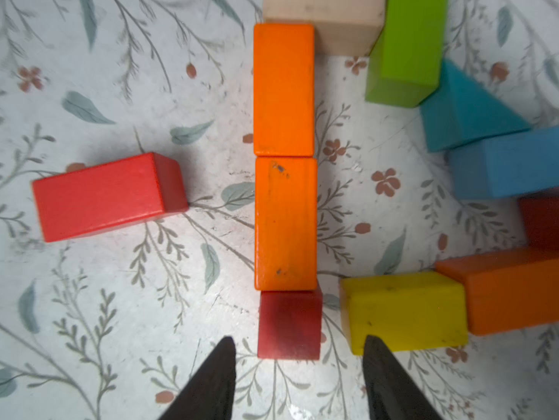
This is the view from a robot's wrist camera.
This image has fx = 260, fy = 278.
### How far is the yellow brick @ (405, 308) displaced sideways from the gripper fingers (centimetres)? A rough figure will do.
Close to 5 cm to the right.

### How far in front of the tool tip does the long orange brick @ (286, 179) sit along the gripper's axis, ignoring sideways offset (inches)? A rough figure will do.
The long orange brick @ (286, 179): 2 in.

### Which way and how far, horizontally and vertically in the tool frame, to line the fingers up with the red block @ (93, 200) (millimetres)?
Aligning the claw with the red block @ (93, 200) in the end effector's frame takes 99 mm to the left and 37 mm up.

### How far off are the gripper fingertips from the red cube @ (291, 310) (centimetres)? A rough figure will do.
It measures 3 cm.

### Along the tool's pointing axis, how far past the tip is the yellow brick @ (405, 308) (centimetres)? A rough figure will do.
About 3 cm along the axis.

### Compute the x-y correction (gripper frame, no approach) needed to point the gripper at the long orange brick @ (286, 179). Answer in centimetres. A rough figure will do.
You'd move 1 cm to the left and 4 cm up.

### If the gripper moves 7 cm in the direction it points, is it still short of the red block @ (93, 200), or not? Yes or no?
no

